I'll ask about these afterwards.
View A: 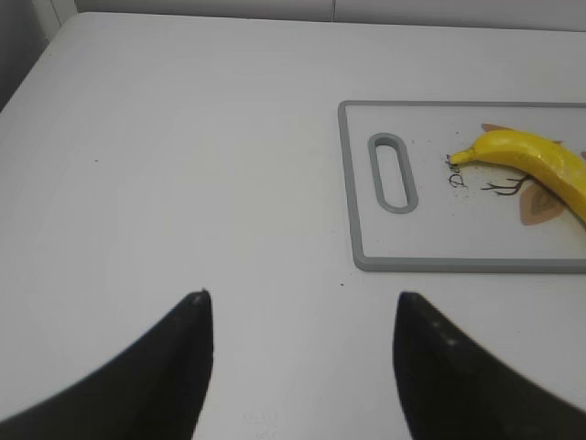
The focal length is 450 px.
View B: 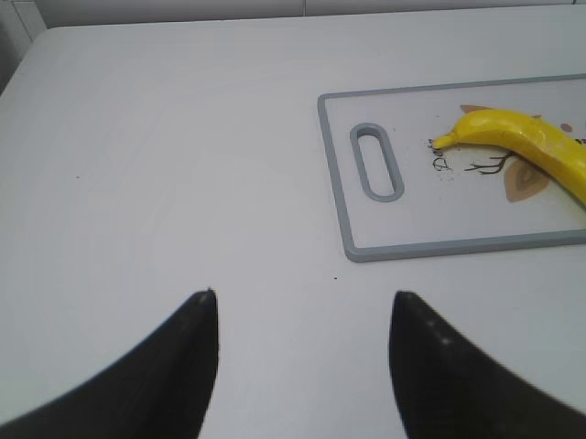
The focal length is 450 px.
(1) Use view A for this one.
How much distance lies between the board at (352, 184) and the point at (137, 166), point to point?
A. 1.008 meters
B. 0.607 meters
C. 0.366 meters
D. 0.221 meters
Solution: D. 0.221 meters
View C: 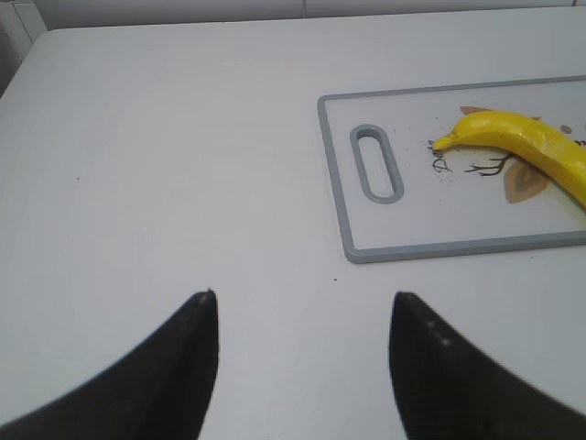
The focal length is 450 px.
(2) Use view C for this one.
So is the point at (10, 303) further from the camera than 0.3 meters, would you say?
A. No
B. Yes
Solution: B. Yes
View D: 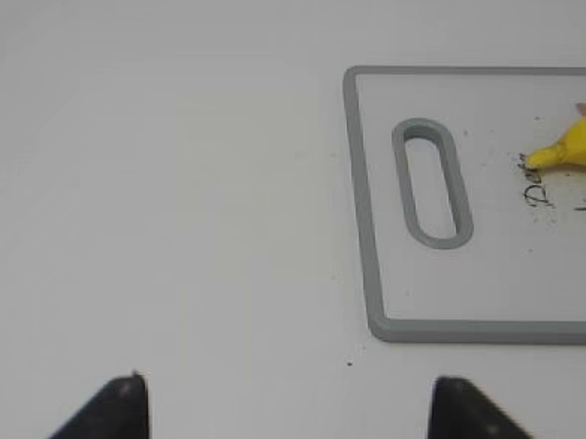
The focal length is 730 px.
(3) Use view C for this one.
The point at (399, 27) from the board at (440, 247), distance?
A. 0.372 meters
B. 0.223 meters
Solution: A. 0.372 meters
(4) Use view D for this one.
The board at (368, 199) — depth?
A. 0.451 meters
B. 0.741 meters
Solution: A. 0.451 meters
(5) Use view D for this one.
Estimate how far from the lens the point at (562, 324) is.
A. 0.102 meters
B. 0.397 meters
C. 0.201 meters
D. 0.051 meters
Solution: B. 0.397 meters
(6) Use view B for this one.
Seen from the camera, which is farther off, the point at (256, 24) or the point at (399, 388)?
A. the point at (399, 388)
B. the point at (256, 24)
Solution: B. the point at (256, 24)
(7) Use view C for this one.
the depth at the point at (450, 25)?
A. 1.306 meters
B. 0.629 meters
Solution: B. 0.629 meters
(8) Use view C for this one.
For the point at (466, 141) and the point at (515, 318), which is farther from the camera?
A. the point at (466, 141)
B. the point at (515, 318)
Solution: A. the point at (466, 141)
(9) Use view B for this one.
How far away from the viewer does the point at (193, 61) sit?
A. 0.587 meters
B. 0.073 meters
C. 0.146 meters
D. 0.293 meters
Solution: A. 0.587 meters
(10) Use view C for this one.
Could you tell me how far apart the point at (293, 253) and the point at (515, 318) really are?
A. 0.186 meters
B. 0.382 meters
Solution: A. 0.186 meters
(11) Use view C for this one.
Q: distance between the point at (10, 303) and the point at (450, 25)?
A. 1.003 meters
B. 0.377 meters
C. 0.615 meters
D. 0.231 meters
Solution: C. 0.615 meters
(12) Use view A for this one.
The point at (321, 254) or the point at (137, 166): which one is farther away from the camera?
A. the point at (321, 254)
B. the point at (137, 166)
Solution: B. the point at (137, 166)
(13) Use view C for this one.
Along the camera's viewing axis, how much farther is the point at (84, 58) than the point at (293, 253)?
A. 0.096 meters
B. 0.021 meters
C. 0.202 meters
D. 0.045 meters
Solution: C. 0.202 meters
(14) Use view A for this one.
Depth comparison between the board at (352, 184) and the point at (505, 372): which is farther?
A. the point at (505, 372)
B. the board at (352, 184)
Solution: B. the board at (352, 184)
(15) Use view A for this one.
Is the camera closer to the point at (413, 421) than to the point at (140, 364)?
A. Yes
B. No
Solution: B. No
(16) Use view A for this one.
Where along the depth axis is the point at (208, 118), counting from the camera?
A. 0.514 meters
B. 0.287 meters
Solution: A. 0.514 meters
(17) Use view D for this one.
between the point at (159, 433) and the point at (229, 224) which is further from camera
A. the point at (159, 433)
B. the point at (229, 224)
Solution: B. the point at (229, 224)
